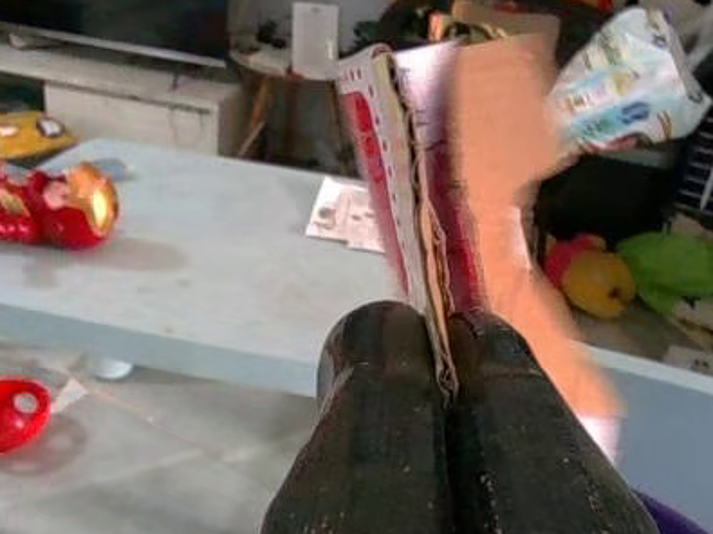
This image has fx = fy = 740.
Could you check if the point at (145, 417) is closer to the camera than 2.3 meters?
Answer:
yep
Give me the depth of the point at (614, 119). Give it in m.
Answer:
1.26 meters
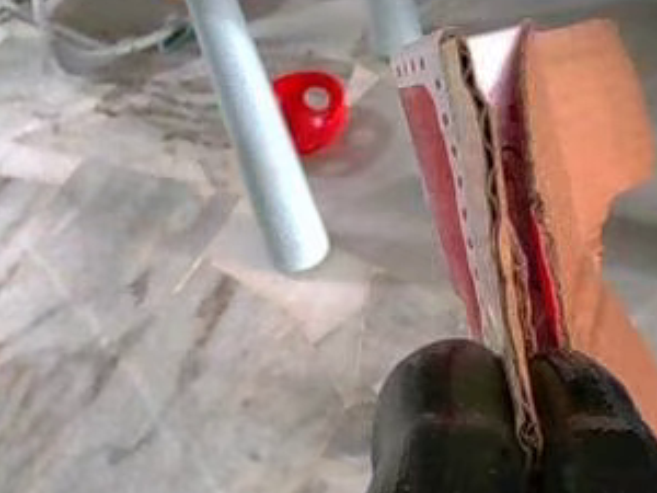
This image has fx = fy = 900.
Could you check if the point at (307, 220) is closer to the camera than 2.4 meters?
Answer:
yep
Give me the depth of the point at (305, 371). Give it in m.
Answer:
1.04 meters
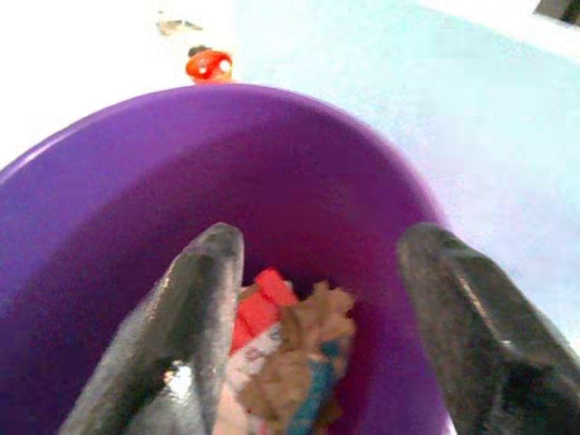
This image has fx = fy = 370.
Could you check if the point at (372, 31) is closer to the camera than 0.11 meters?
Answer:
nope
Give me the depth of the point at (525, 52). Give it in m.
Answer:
0.19 meters
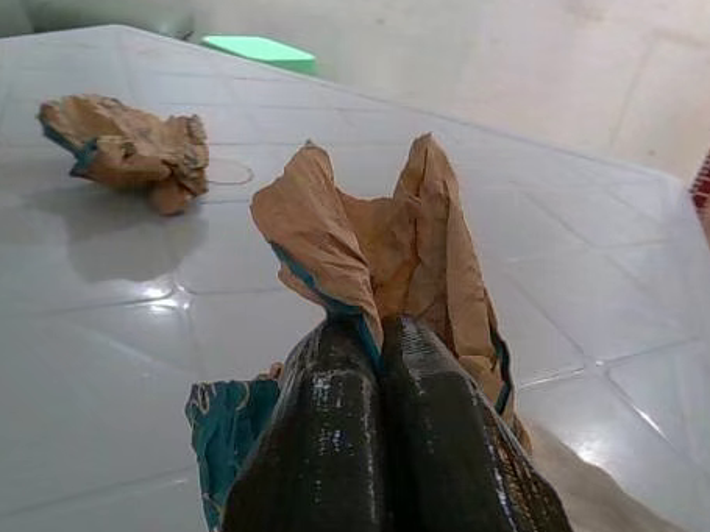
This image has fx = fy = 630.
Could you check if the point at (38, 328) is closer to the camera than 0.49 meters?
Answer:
yep
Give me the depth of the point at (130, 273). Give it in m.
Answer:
0.33 meters
